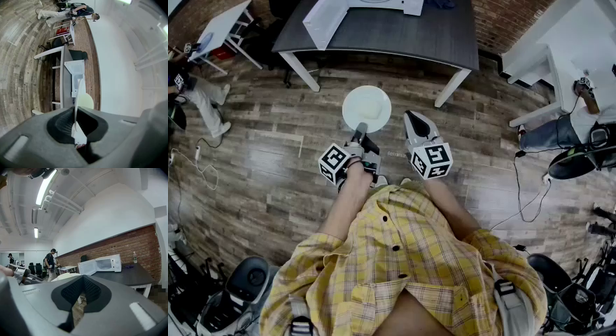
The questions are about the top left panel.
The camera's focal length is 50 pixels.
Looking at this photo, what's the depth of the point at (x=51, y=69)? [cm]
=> I'd say 130.6 centimetres.
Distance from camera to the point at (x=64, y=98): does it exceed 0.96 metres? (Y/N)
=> N.
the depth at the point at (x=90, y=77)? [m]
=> Approximately 1.424 metres.
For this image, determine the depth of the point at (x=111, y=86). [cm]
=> Around 127.7 centimetres.
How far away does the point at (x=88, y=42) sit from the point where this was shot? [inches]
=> I'd say 58.9 inches.
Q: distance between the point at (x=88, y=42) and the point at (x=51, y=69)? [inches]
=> That's roughly 63.6 inches.
